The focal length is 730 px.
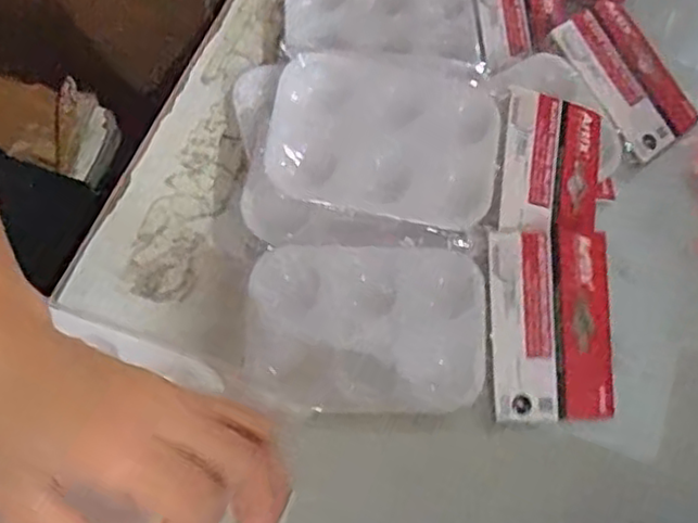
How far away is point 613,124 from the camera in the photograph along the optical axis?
44.9 centimetres

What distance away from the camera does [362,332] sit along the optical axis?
1.262ft

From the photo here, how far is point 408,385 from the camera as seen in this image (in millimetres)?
380

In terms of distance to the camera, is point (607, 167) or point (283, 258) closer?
point (283, 258)

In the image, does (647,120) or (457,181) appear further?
(647,120)

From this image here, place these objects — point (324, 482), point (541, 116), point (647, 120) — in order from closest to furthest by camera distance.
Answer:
1. point (324, 482)
2. point (541, 116)
3. point (647, 120)

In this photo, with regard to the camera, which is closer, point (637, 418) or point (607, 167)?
point (637, 418)

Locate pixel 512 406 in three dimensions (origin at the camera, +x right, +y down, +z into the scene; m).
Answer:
(0.086, 0.076, 0.382)

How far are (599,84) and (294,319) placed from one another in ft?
0.791

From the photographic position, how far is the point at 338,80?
401mm

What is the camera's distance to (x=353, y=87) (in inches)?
15.79

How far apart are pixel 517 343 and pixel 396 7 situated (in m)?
0.232

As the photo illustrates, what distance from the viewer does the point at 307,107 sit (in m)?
0.396

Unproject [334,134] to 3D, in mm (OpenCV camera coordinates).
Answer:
(-8, -69, 394)

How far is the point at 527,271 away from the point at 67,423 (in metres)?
0.244

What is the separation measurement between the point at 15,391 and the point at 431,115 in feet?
0.830

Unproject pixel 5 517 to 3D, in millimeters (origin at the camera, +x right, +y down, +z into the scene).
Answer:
(-114, 85, 243)

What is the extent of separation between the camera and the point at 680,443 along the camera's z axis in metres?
0.381

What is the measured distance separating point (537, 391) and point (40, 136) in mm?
478

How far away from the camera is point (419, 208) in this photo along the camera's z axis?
391mm

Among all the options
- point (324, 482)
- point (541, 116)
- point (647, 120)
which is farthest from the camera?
point (647, 120)

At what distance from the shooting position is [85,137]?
0.638m

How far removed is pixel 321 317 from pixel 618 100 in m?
0.234
